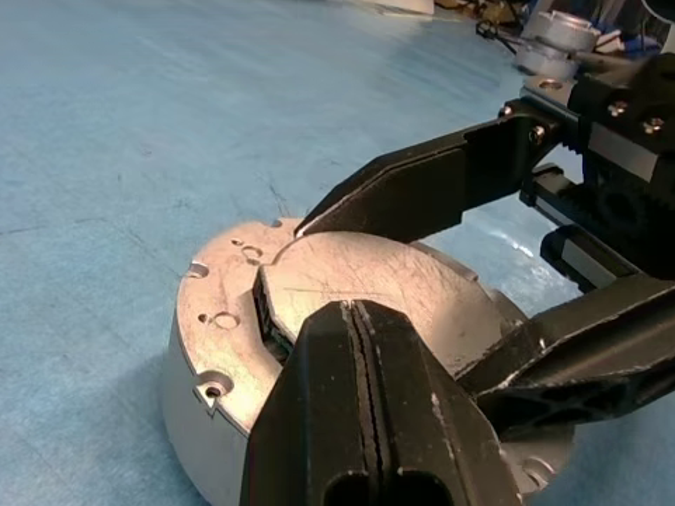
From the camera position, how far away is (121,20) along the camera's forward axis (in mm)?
398

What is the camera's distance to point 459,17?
1.204 meters

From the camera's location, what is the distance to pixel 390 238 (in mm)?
149

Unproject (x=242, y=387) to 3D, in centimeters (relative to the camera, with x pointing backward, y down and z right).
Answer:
(-9.7, 2.4, -1.7)

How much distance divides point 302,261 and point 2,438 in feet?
0.245

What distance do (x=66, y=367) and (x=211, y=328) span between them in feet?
0.171

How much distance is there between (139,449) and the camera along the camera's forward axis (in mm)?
122

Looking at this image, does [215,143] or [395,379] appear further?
[215,143]

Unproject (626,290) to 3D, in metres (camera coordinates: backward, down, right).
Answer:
(-0.104, 0.007, 0.053)

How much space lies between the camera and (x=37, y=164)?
203mm

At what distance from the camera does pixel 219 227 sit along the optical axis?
210 millimetres

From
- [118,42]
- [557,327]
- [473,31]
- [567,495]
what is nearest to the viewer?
[557,327]

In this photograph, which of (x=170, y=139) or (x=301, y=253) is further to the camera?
(x=170, y=139)

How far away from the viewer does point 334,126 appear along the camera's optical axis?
349mm

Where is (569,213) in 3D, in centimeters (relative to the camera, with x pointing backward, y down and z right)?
(-15.7, -1.1, 6.4)

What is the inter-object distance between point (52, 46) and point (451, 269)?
11.45 inches

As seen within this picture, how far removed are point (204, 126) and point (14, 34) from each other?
0.451 ft

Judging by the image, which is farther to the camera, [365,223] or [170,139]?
[170,139]

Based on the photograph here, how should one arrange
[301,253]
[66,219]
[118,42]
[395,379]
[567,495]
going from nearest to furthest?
[395,379]
[301,253]
[567,495]
[66,219]
[118,42]

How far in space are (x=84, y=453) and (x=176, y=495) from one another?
0.072 ft

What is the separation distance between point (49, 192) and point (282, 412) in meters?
0.162

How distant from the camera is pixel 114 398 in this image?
13.1 centimetres

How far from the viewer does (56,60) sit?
0.967ft
